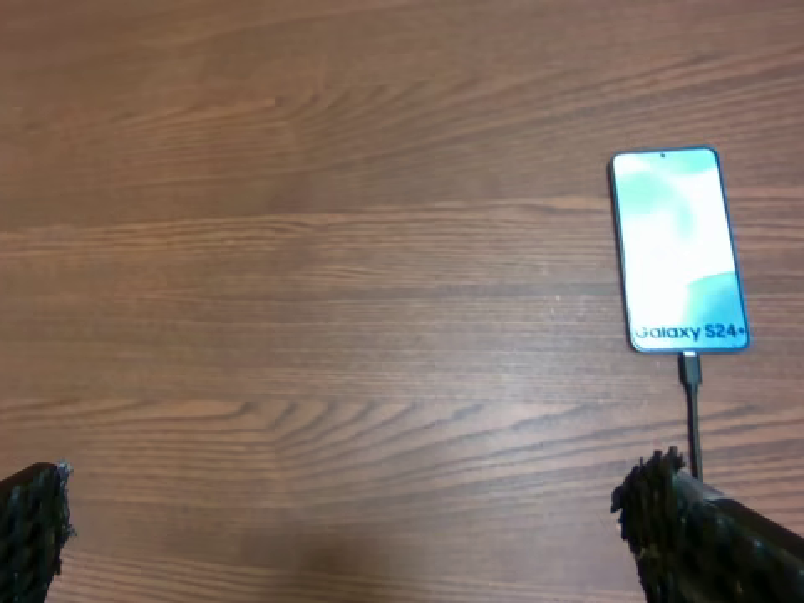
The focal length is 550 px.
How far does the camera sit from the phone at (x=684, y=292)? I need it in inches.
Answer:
about 15.4in
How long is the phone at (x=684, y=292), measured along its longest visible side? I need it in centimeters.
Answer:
about 15.7cm
